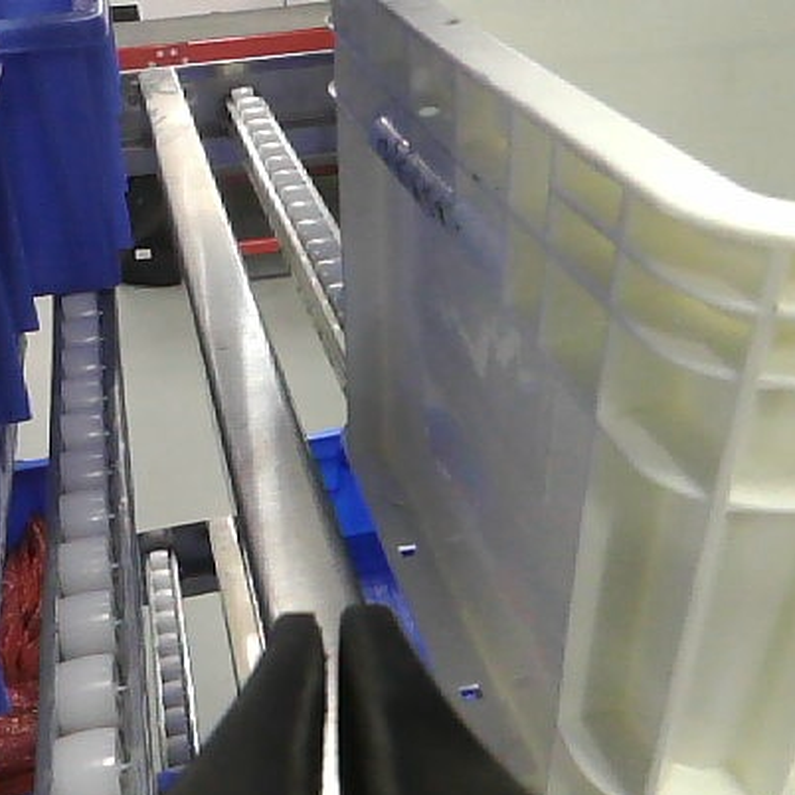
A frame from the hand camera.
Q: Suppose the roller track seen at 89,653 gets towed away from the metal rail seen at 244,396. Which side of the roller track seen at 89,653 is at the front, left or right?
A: left
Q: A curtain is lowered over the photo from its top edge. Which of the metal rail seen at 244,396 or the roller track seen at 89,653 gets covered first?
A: the metal rail
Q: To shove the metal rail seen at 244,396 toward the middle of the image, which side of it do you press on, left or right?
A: left
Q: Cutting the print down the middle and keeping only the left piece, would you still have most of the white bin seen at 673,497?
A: no
